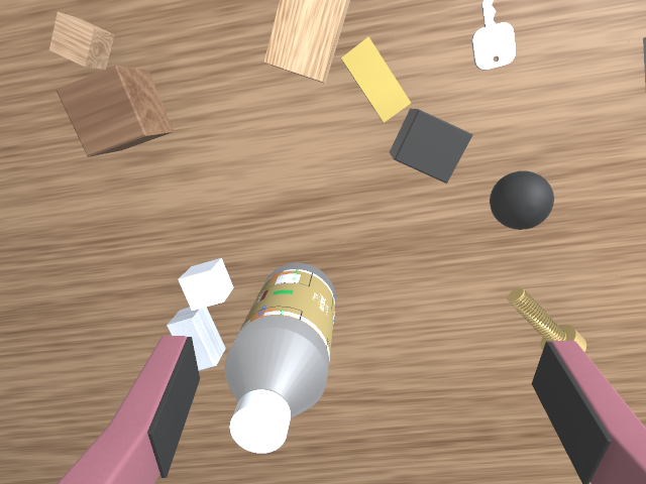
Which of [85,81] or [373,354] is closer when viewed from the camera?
[85,81]

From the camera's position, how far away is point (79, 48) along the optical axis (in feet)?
0.993

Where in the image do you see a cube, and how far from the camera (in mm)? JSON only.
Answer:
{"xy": [206, 284], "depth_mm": 348}

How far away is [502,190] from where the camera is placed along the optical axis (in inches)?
12.04

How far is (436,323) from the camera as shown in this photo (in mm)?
374

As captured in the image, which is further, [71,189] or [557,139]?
[71,189]

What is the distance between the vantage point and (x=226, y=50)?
1.052 feet

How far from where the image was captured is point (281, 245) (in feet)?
1.193

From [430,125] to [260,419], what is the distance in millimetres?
203

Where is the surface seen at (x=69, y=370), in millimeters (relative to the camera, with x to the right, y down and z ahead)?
(-246, 125, 419)

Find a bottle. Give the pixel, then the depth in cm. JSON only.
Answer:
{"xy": [281, 355], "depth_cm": 24.9}

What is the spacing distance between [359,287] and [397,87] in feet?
0.537

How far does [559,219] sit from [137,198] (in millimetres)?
341

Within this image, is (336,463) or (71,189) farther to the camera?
(336,463)

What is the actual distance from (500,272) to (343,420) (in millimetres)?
201

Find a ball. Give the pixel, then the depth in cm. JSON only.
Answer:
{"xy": [521, 200], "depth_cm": 29.6}

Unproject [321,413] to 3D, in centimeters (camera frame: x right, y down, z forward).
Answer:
(-0.1, 16.4, 41.2)

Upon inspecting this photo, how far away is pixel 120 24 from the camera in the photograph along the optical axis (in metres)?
0.321

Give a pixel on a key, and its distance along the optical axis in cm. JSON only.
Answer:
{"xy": [493, 40], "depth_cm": 30.2}

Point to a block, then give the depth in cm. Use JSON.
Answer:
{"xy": [375, 80], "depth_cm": 30.3}

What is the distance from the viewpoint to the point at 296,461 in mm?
432

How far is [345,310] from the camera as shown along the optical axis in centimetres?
37.7
